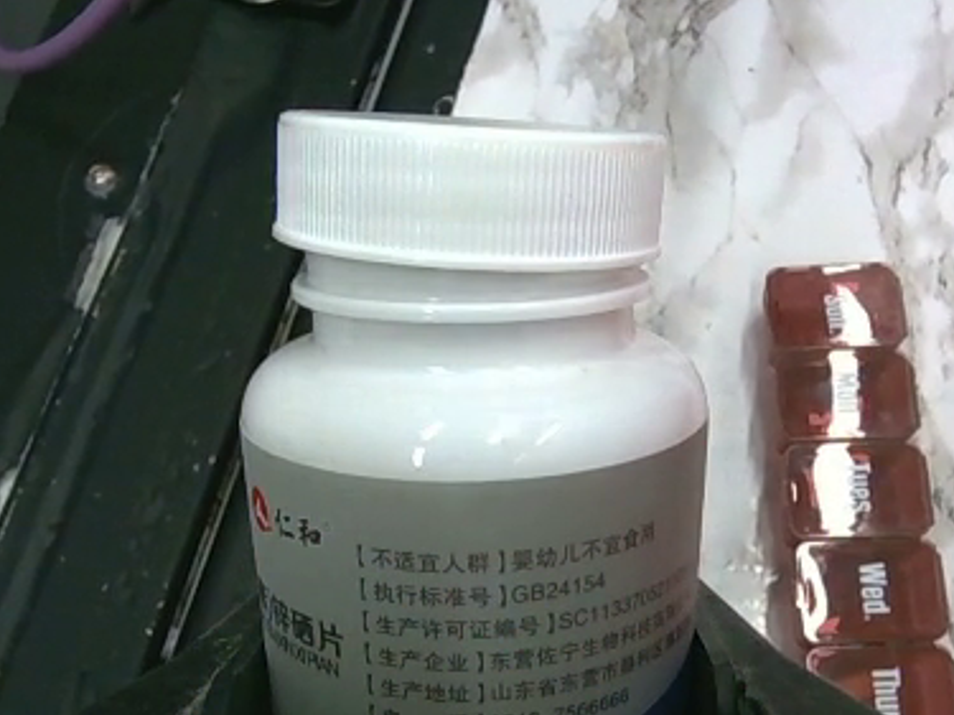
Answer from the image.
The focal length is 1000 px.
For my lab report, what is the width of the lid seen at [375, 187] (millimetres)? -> ~12 mm
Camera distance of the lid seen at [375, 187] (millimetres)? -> ~86 mm
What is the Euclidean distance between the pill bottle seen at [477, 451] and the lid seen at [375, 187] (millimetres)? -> ~24 mm
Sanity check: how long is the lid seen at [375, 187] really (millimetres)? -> ~36 mm
